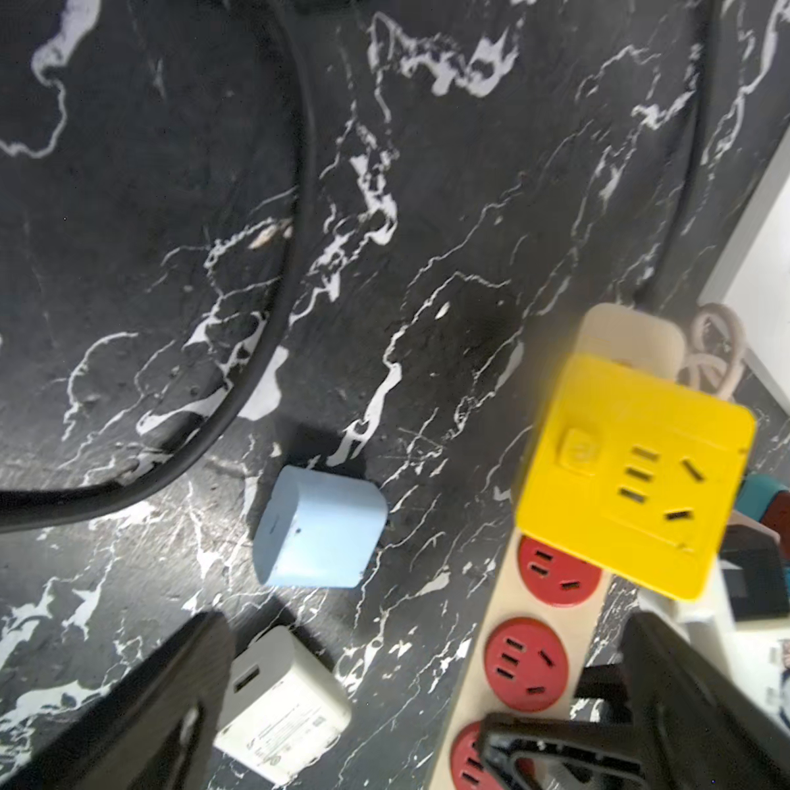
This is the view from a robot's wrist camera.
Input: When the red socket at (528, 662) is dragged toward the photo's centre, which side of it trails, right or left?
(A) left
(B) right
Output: (B)
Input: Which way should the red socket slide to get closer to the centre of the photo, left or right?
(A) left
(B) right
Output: (A)
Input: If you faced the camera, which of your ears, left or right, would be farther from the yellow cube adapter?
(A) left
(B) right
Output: (B)
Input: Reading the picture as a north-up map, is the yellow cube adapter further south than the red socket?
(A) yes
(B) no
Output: (B)
